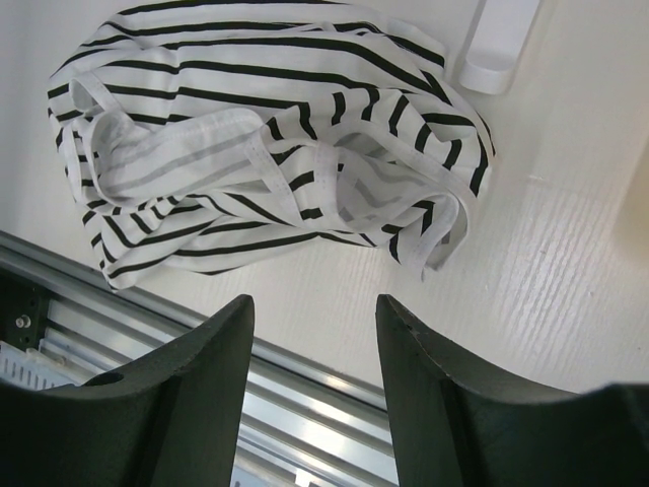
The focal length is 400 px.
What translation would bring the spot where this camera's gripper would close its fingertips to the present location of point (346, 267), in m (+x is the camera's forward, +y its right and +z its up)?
(0.148, 0.020, 0.005)

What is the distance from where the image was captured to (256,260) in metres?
0.303

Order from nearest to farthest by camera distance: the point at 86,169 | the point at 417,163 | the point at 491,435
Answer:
1. the point at 491,435
2. the point at 417,163
3. the point at 86,169

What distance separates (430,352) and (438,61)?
8.72 inches

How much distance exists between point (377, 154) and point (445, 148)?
0.159ft

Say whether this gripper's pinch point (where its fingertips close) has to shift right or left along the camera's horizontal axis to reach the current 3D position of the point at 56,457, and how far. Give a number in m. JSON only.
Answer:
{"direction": "left", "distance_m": 0.025}

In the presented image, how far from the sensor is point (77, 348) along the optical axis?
38.7 centimetres

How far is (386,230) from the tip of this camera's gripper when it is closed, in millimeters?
92

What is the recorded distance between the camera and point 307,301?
12.19 inches

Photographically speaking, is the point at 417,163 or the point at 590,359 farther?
the point at 590,359

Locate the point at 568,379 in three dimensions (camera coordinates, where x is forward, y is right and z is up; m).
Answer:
(0.259, 0.161, -0.088)

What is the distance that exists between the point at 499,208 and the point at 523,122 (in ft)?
0.184

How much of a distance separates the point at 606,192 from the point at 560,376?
0.122 meters

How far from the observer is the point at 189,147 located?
0.253m

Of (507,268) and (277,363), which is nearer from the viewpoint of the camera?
(507,268)

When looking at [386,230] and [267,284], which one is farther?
[267,284]

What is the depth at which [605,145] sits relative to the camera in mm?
238

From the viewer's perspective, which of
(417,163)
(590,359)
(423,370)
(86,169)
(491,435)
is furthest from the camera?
(86,169)

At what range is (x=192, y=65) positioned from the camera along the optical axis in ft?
0.869

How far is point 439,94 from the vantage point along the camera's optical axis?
234 mm

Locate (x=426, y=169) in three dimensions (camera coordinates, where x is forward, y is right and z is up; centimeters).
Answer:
(22.5, 5.8, 4.4)

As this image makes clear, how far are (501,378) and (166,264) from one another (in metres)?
0.300

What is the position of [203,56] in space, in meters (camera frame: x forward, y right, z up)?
(0.262, -0.081, 0.127)

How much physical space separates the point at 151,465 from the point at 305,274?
0.245m

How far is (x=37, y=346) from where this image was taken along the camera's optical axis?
0.395 metres

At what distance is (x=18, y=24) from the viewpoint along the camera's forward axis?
369 millimetres

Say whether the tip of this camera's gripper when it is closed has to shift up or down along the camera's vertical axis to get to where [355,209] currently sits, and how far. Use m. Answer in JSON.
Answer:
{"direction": "up", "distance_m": 0.041}
